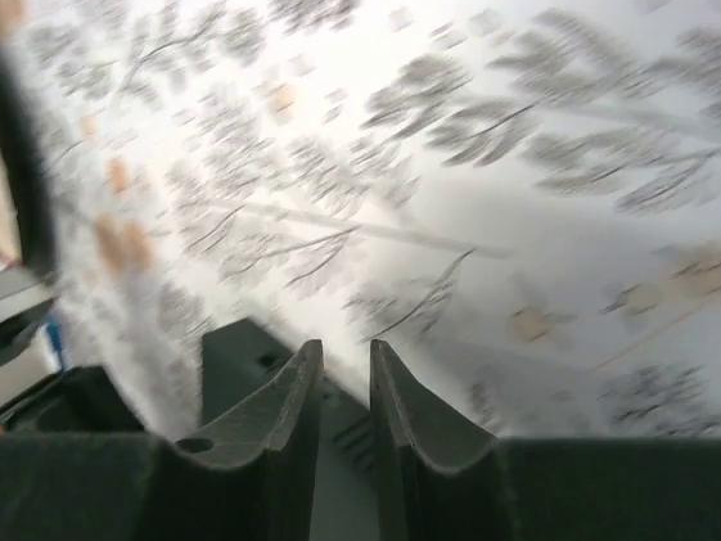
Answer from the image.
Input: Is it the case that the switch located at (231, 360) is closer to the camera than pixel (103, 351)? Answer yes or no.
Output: yes
